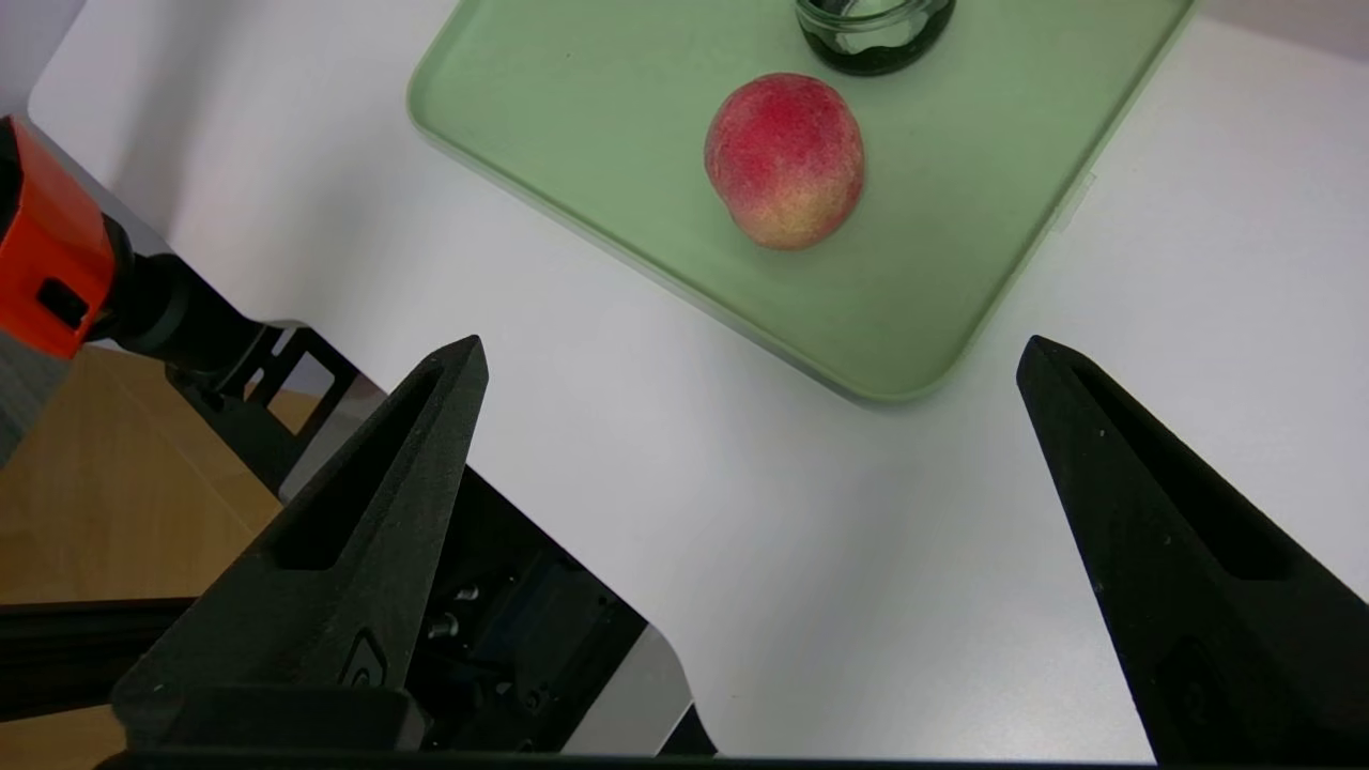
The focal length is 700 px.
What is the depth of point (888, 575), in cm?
30.0
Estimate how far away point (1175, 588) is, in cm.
7.7
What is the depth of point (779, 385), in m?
0.335
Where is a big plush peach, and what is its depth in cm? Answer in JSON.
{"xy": [782, 148], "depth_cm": 28.4}
